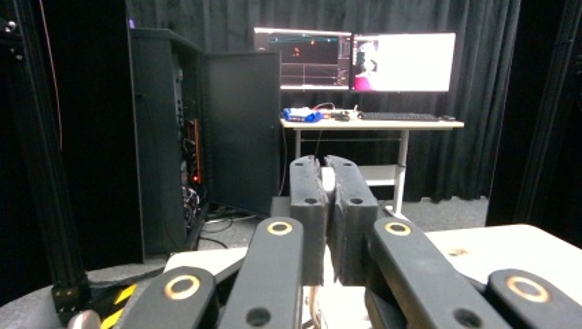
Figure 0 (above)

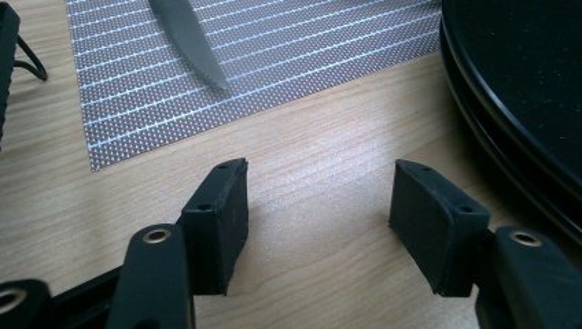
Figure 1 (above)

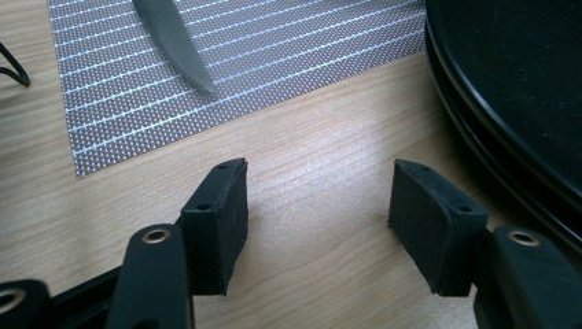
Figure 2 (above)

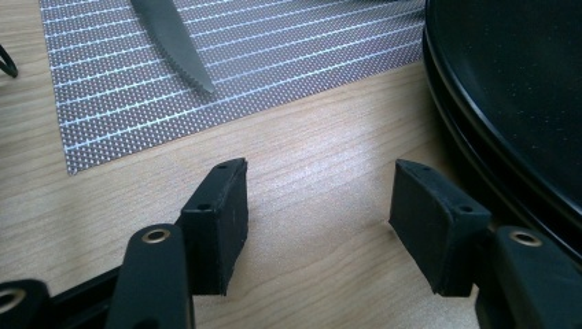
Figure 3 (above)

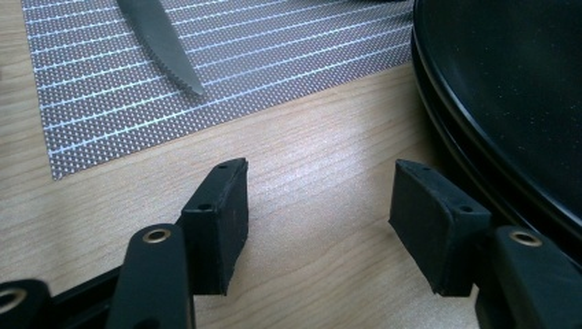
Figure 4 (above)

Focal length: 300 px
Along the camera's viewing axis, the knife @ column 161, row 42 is 0.5 ft out.
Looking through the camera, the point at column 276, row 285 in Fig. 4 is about 0.3 ft away.
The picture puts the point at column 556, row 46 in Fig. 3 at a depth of 0.5 ft.
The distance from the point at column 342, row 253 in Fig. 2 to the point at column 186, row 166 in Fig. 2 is 0.2 ft.
